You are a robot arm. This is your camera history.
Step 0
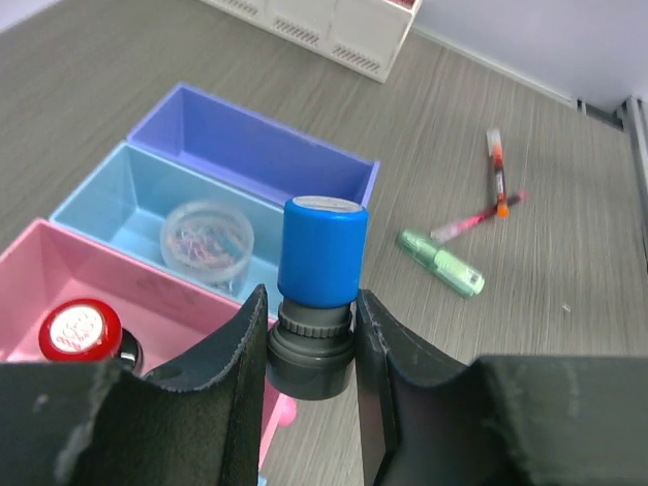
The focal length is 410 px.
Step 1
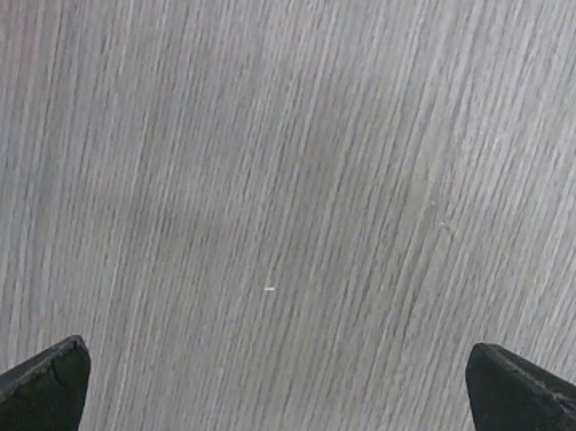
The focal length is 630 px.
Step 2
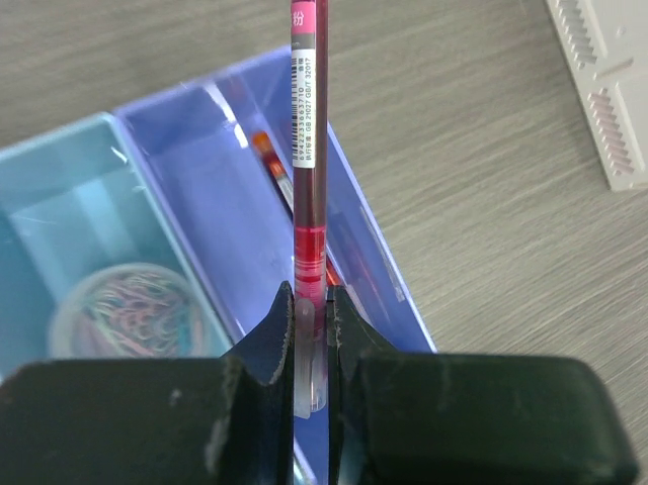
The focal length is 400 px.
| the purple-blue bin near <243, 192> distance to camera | 8.8 inches |
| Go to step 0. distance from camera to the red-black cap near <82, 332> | 7.7 inches |
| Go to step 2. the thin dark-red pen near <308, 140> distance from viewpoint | 4.2 inches |
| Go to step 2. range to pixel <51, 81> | 7.9 inches |
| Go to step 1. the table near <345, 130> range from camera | 9.2 inches |
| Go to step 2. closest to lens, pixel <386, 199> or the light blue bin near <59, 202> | the light blue bin near <59, 202> |
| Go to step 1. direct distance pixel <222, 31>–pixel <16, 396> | 6.4 inches |
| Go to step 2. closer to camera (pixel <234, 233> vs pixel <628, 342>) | pixel <234, 233> |
